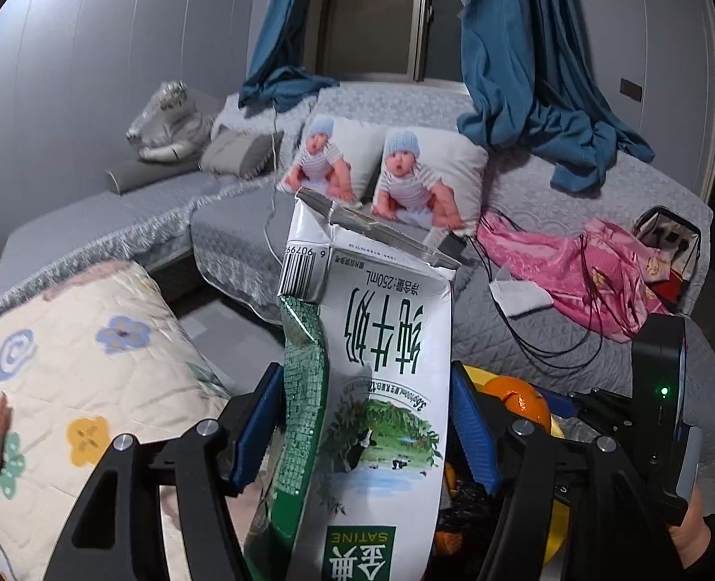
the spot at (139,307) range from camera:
36.2 centimeters.
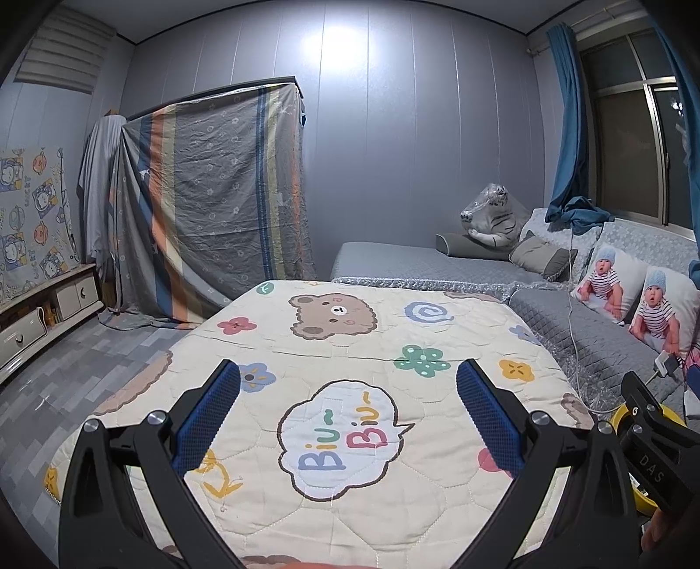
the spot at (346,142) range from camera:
191.8 centimeters.
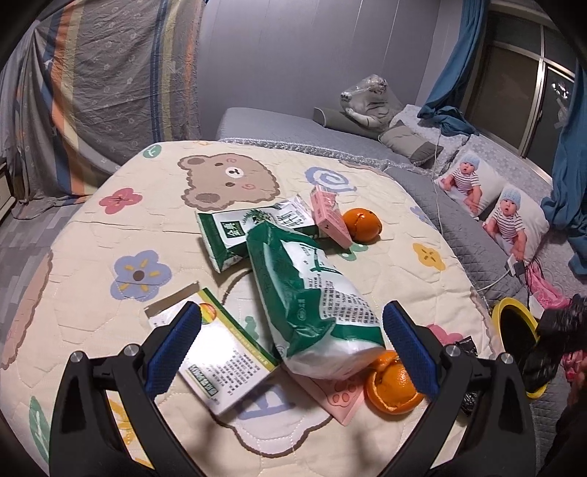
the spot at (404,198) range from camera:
49.0 centimeters.
